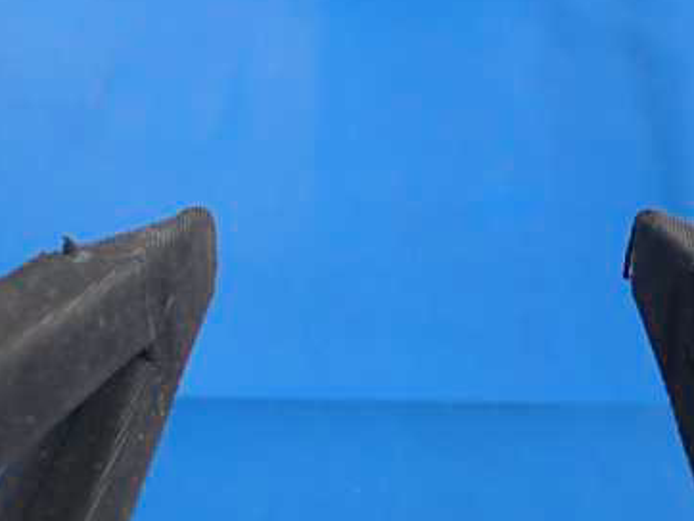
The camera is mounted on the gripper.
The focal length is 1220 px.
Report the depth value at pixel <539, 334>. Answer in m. 0.433 m
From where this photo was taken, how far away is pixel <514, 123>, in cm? 49.6 cm
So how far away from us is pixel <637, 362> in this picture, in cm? 42.6 cm
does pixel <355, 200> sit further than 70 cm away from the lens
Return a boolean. false
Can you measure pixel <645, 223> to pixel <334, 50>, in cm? 37.7 cm
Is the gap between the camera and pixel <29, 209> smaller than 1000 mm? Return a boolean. true
